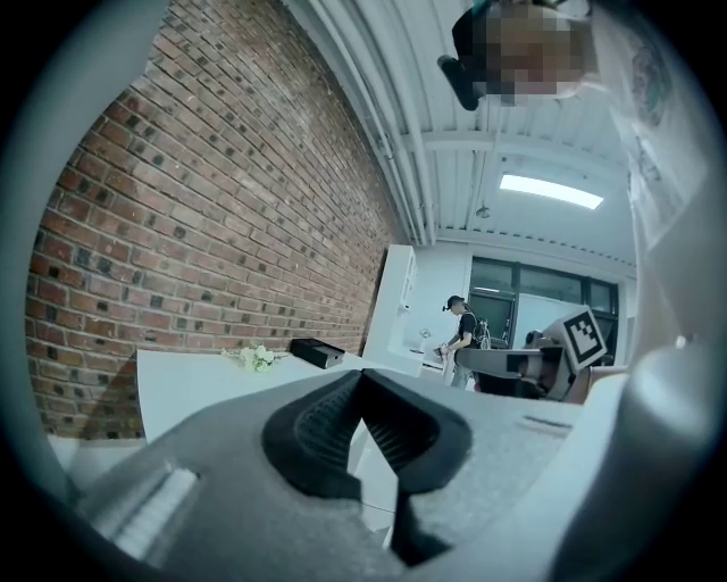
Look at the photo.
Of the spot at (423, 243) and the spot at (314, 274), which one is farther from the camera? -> the spot at (423, 243)
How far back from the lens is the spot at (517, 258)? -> 255 cm
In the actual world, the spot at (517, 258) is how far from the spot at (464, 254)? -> 111 cm
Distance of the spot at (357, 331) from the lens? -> 168 cm
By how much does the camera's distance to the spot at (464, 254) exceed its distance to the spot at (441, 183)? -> 80 cm
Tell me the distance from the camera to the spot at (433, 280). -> 285 cm
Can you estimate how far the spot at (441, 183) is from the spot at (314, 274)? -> 212 cm
